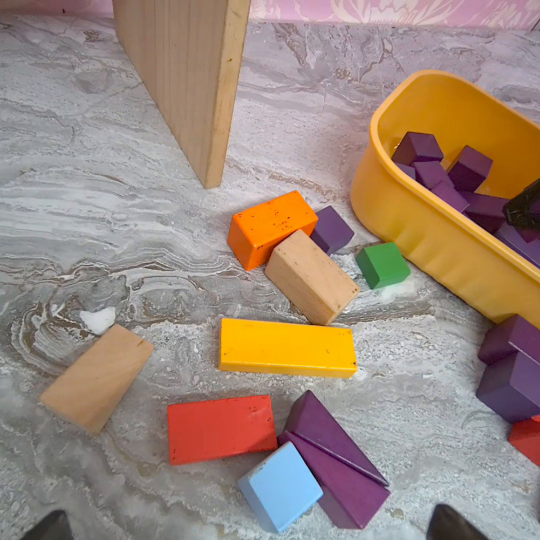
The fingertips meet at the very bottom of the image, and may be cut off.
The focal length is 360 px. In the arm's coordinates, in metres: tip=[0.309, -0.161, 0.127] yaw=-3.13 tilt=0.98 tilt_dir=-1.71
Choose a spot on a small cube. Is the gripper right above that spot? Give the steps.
Small cube: at (380, 259)
Where the gripper would land: (204, 525)
Gap right in the picture: about 0.124 m
Gap up in the picture: about 0.171 m
Picture right, in the arm's axes = (cos(yaw), sin(yaw)) = (cos(-3.13), sin(-3.13)) = (-1.000, -0.012)
Picture up, in the arm's axes = (-sin(yaw), cos(yaw)) = (0.012, -1.000)
Move = gap right * picture right + gap up * picture up = 0.124 * (-1.000, -0.012) + 0.171 * (0.012, -1.000) = (-0.122, -0.172) m
Goal = tip + move = (0.309, -0.161) + (-0.122, -0.172) = (0.187, -0.333) m
Length of the move = sqrt((-0.122)^2 + (-0.172)^2) = 0.211 m
Lined up (within 0.02 m)? 0.211 >= 0.02, so no
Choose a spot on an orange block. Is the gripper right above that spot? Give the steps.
Orange block: at (261, 225)
Where the gripper would land: (204, 525)
Gap right in the picture: about 0.026 m
Gap up in the picture: about 0.173 m
Picture right, in the arm's axes = (cos(yaw), sin(yaw)) = (cos(-3.13), sin(-3.13)) = (-1.000, -0.012)
Picture up, in the arm's axes = (-sin(yaw), cos(yaw)) = (0.012, -1.000)
Move = gap right * picture right + gap up * picture up = 0.026 * (-1.000, -0.012) + 0.173 * (0.012, -1.000) = (-0.024, -0.173) m
Goal = tip + move = (0.309, -0.161) + (-0.024, -0.173) = (0.285, -0.334) m
Length of the move = sqrt((-0.024)^2 + (-0.173)^2) = 0.175 m
Lined up (within 0.02 m)? 0.175 >= 0.02, so no
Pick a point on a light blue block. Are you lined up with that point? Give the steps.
Light blue block: at (282, 491)
Where the gripper would land: (204, 525)
Gap right in the picture: about 0.035 m
Gap up in the picture: about 0.015 m
Picture right, in the arm's axes = (cos(yaw), sin(yaw)) = (cos(-3.13), sin(-3.13)) = (-1.000, -0.012)
Picture up, in the arm's axes = (-sin(yaw), cos(yaw)) = (0.012, -1.000)
Move = gap right * picture right + gap up * picture up = 0.035 * (-1.000, -0.012) + 0.015 * (0.012, -1.000) = (-0.035, -0.015) m
Goal = tip + move = (0.309, -0.161) + (-0.035, -0.015) = (0.274, -0.176) m
Length of the move = sqrt((-0.035)^2 + (-0.015)^2) = 0.038 m
Lined up (within 0.02 m)? 0.038 >= 0.02, so no
